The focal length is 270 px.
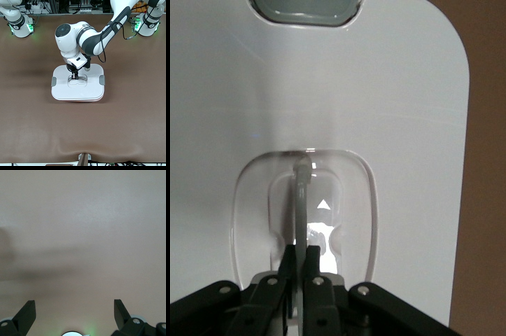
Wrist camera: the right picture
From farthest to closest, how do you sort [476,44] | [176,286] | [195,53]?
[476,44] → [176,286] → [195,53]

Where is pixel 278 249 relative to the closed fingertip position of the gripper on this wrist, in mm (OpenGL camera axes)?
(-25, 0, -48)

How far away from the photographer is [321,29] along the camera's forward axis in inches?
7.40

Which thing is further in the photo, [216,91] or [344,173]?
[344,173]

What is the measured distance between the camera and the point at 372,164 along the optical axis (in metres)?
0.226

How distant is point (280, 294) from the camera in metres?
0.109

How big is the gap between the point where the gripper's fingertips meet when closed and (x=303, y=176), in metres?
0.067

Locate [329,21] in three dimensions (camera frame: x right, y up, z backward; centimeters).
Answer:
(-0.6, 10.2, -18.8)

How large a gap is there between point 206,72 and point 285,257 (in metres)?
0.140

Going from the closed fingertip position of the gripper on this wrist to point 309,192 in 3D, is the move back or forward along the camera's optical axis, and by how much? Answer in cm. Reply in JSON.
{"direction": "forward", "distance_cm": 4.9}

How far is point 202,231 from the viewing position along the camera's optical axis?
0.202 meters

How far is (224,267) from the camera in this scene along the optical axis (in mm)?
209

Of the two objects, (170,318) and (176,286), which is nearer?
(170,318)

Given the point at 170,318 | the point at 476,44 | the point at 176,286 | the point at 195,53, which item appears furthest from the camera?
the point at 476,44

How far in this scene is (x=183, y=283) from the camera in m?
0.204

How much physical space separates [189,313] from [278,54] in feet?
0.534

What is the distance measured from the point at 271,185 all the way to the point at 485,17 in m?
0.384

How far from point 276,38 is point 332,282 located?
6.20 inches

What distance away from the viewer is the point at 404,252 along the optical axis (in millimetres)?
243

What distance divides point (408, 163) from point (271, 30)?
14.6 cm

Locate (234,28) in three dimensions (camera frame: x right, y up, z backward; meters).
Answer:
(-0.071, 0.096, -0.182)

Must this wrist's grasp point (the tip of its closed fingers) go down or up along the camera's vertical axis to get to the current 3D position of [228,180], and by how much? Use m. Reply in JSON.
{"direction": "up", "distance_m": 0.055}

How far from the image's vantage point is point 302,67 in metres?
0.196

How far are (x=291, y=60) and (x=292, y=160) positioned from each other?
2.87 inches

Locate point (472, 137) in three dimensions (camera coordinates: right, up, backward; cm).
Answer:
(19.1, 4.4, -39.8)

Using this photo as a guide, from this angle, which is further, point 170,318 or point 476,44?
point 476,44

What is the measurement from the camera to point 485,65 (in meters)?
0.395
